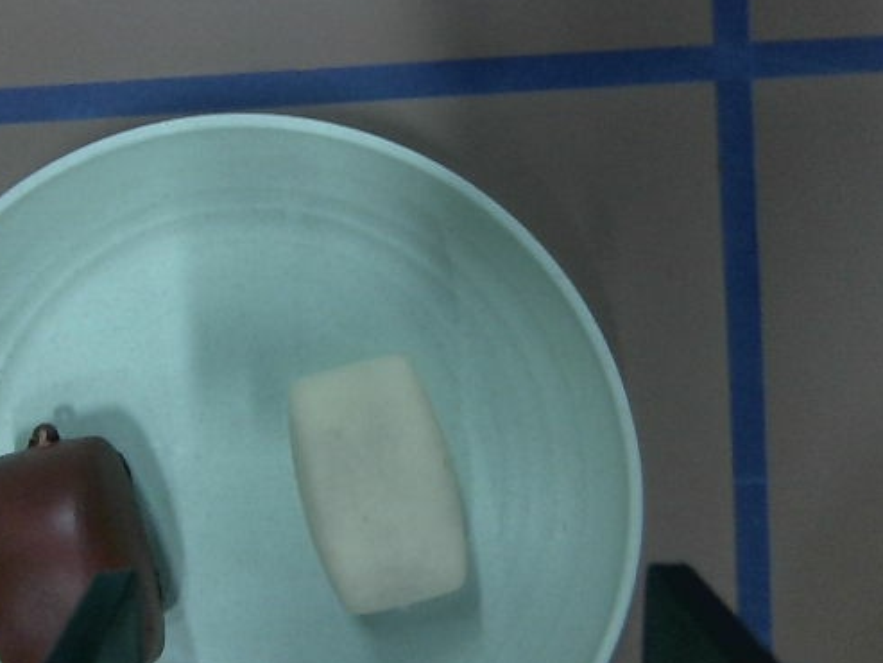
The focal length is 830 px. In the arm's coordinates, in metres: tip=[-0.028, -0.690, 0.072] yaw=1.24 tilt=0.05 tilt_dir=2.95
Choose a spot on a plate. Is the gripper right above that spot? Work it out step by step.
Plate: pixel (140, 300)
Spot straight below the gripper: (370, 492)
Offset right in the picture ≈ -0.062 m
Offset up in the picture ≈ 0.053 m
Picture right, in the arm's axes = (cos(yaw), sin(yaw)) = (cos(1.24), sin(1.24)) = (0.325, 0.946)
Picture up, in the arm's axes = (-sin(yaw), cos(yaw)) = (-0.946, 0.325)
Move = offset right × picture right + offset up × picture up = -0.062 × (0.325, 0.946) + 0.053 × (-0.946, 0.325) = (-0.070, -0.041) m
Goal = tip + move = (-0.028, -0.690) + (-0.070, -0.041) = (-0.098, -0.731) m
Distance to move = √((-0.070)² + (-0.041)²) = 0.081 m
Lined up (within 0.02 m)? 0.081 ≥ 0.02, so no
